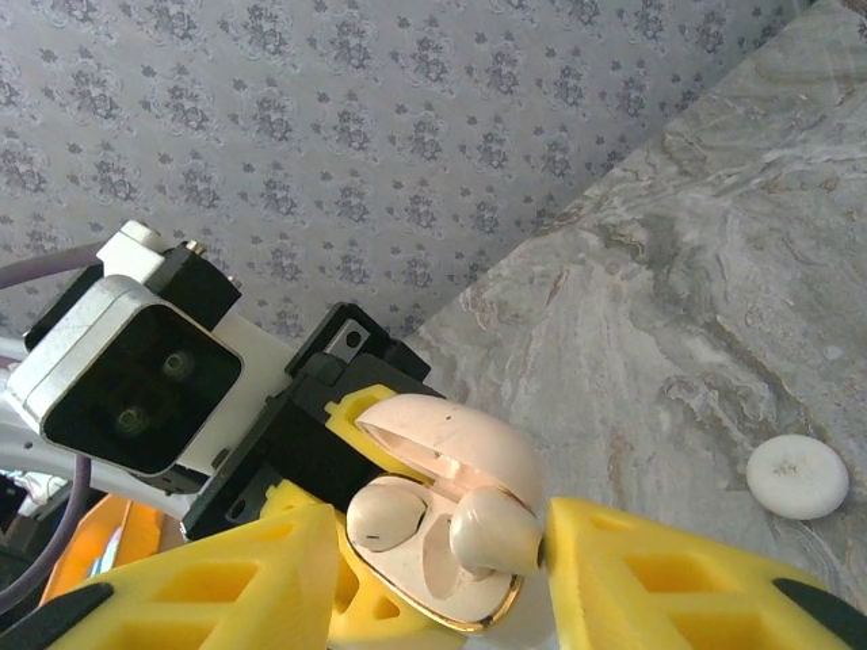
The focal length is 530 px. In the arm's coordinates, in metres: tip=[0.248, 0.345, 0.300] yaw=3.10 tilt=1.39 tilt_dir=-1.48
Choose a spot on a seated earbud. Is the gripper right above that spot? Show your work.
Seated earbud: at (386, 515)
Spot straight below the gripper: (464, 543)
Error right in the picture: about -0.019 m
Error up in the picture: about 0.012 m
Picture right, in the arm's axes = (cos(yaw), sin(yaw)) = (cos(3.10), sin(3.10)) = (-0.999, 0.042)
Picture up, in the arm's axes = (-sin(yaw), cos(yaw)) = (-0.042, -0.999)
Move = error right * picture right + error up * picture up = -0.019 * (-0.999, 0.042) + 0.012 * (-0.042, -0.999) = (0.018, -0.013) m
Target = tip + move = (0.248, 0.345) + (0.018, -0.013) = (0.266, 0.332) m
Distance to move = sqrt(0.018^2 + (-0.013)^2) = 0.022 m
Lined up (within 0.02 m)? 0.022 >= 0.02, so no
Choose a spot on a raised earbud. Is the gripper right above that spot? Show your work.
Raised earbud: at (495, 528)
Spot straight below the gripper: (464, 543)
Error right in the picture: about 0.007 m
Error up in the picture: about 0.000 m
Picture right, in the arm's axes = (cos(yaw), sin(yaw)) = (cos(3.10), sin(3.10)) = (-0.999, 0.042)
Picture up, in the arm's axes = (-sin(yaw), cos(yaw)) = (-0.042, -0.999)
Move = error right * picture right + error up * picture up = 0.007 * (-0.999, 0.042) + 0.000 * (-0.042, -0.999) = (-0.007, 0.000) m
Target = tip + move = (0.248, 0.345) + (-0.007, 0.000) = (0.241, 0.345) m
Distance to move = sqrt((-0.007)^2 + 0.000^2) = 0.007 m
Lined up (within 0.02 m)? 0.007 < 0.02, so yes
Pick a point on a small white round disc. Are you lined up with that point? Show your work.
Small white round disc: at (797, 475)
Spot straight below the gripper: (464, 543)
Error right in the picture: about 0.070 m
Error up in the picture: about 0.128 m
Picture right, in the arm's axes = (cos(yaw), sin(yaw)) = (cos(3.10), sin(3.10)) = (-0.999, 0.042)
Picture up, in the arm's axes = (-sin(yaw), cos(yaw)) = (-0.042, -0.999)
Move = error right * picture right + error up * picture up = 0.070 * (-0.999, 0.042) + 0.128 * (-0.042, -0.999) = (-0.075, -0.125) m
Target = tip + move = (0.248, 0.345) + (-0.075, -0.125) = (0.173, 0.220) m
Distance to move = sqrt((-0.075)^2 + (-0.125)^2) = 0.146 m
Lined up (within 0.02 m)? 0.146 >= 0.02, so no
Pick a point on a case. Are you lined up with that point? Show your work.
Case: at (447, 603)
Spot straight below the gripper: (464, 543)
Error right in the picture: about -0.011 m
Error up in the picture: about -0.004 m
Picture right, in the arm's axes = (cos(yaw), sin(yaw)) = (cos(3.10), sin(3.10)) = (-0.999, 0.042)
Picture up, in the arm's axes = (-sin(yaw), cos(yaw)) = (-0.042, -0.999)
Move = error right * picture right + error up * picture up = -0.011 * (-0.999, 0.042) + (-0.004) * (-0.042, -0.999) = (0.011, 0.004) m
Target = tip + move = (0.248, 0.345) + (0.011, 0.004) = (0.259, 0.349) m
Distance to move = sqrt(0.011^2 + 0.004^2) = 0.012 m
Lined up (within 0.02 m)? 0.012 < 0.02, so yes
